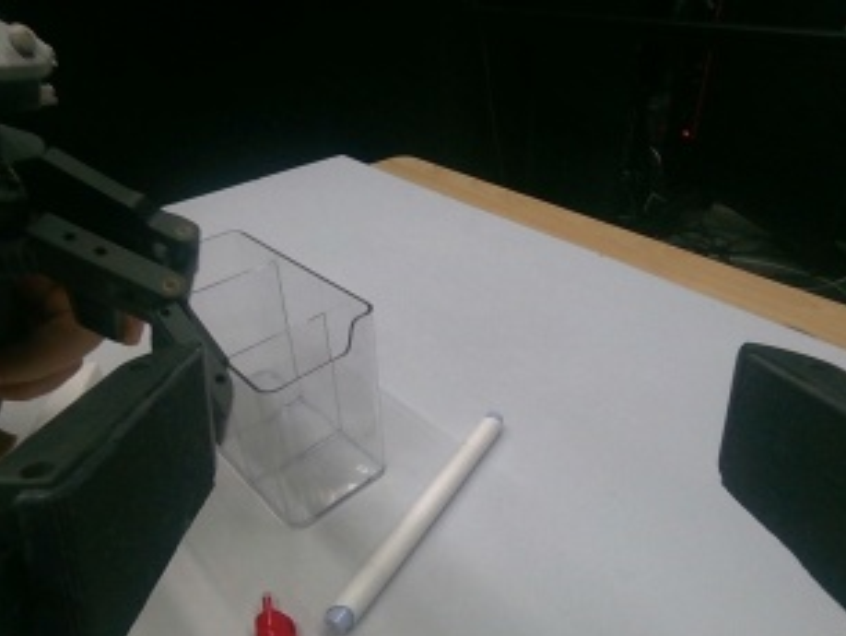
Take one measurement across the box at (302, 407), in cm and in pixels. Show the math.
Real size ≈ 14.0 cm
Endpoints: (269, 246), (323, 509)
Apparent size = √((323 - 269)² + (509 - 246)²) = 268 px
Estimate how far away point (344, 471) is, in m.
0.296
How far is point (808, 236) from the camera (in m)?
1.748
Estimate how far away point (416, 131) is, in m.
1.588
